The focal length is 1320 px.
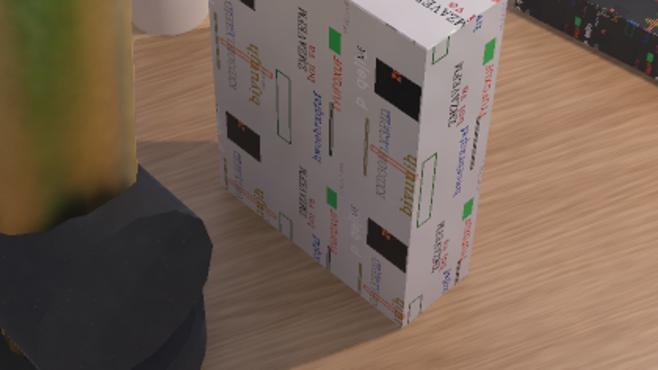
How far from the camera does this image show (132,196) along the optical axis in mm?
627

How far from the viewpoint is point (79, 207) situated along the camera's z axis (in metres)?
0.61

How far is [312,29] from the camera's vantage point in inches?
25.92

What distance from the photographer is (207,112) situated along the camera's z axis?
2.869 ft

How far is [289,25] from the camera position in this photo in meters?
0.67

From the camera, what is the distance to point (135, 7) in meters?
0.91
